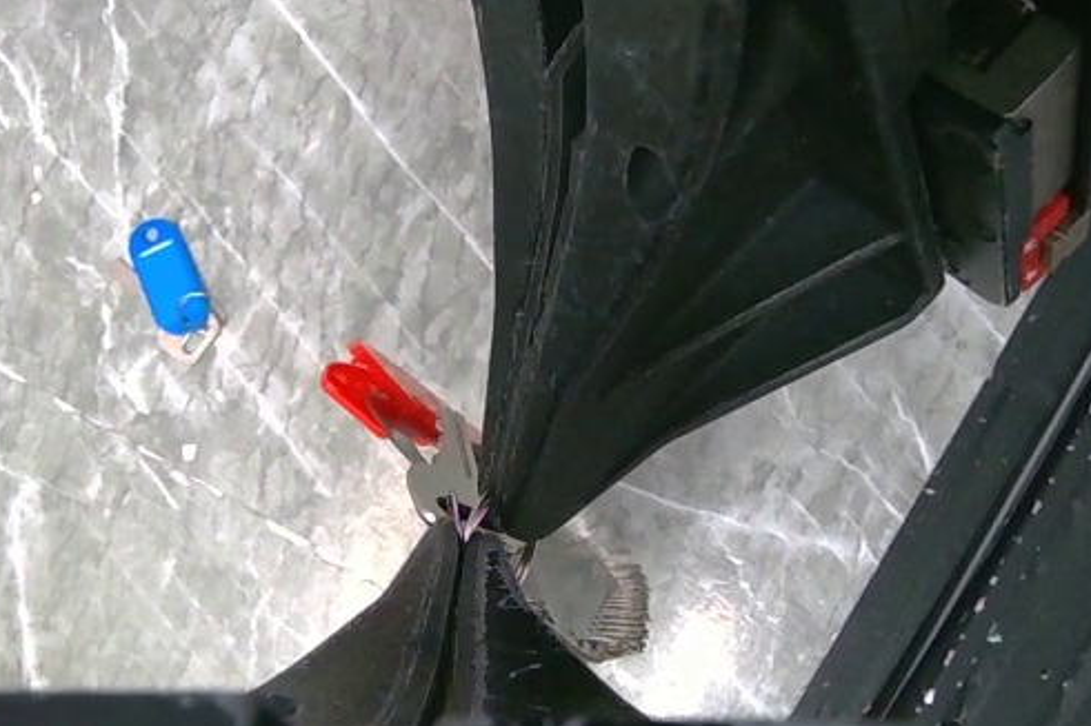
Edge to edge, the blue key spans 0.022 meters.
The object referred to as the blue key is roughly 0.049 meters long.
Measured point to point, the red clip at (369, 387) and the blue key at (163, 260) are 0.182 meters apart.
